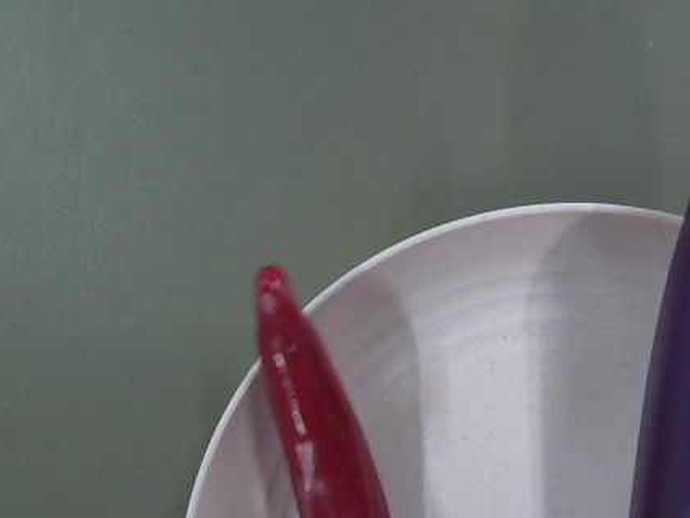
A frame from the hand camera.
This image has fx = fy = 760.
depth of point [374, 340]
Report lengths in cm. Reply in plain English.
24.2 cm, roughly.

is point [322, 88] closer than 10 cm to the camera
no

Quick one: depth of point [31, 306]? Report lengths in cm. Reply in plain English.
That's 29.1 cm.

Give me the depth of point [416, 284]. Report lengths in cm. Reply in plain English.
That's 24.1 cm.

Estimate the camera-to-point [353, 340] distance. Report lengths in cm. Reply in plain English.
Around 24.1 cm.

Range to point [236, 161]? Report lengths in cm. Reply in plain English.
Estimated at 28.7 cm.

